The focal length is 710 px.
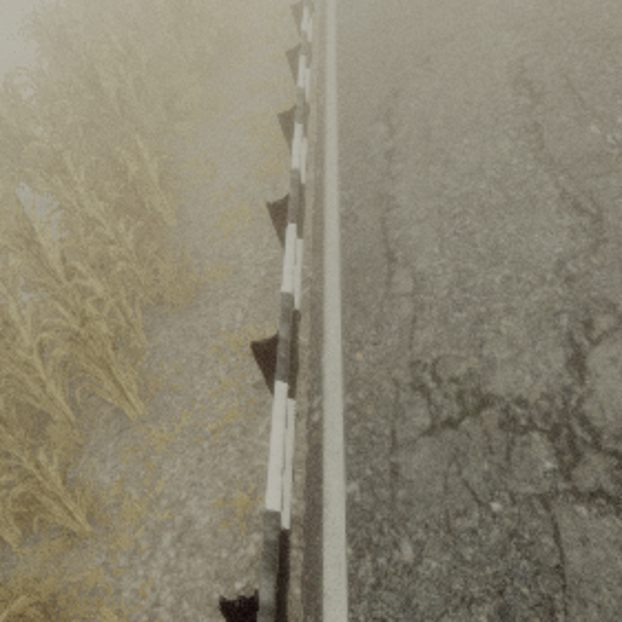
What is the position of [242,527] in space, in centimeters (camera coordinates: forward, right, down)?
(561, -56, 161)

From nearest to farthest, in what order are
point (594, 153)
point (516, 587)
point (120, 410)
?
1. point (516, 587)
2. point (120, 410)
3. point (594, 153)

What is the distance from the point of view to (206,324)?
7591 millimetres

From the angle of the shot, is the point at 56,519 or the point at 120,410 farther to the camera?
the point at 120,410

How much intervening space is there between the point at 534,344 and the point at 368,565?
7.13 feet

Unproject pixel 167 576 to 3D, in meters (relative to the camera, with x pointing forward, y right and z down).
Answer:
(5.57, -1.13, 1.98)

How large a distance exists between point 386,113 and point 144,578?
646 centimetres

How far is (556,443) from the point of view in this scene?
5288 millimetres

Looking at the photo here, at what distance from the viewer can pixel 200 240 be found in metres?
8.83

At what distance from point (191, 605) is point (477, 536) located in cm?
207

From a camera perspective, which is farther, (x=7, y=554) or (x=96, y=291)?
(x=96, y=291)

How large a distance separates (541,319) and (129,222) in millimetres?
5813

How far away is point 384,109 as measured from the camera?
31.3 ft

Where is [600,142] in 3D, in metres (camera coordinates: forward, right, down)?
(7.56, 2.91, -1.77)

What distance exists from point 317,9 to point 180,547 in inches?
444

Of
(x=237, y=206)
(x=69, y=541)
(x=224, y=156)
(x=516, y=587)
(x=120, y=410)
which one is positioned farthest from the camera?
(x=224, y=156)

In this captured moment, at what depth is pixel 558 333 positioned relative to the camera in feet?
19.5

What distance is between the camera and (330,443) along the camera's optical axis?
19.2 feet

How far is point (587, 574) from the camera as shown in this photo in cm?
464

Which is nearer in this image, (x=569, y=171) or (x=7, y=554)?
(x=7, y=554)

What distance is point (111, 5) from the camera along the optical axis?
1484 centimetres

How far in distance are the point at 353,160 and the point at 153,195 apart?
2590 mm

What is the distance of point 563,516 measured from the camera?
4919 millimetres
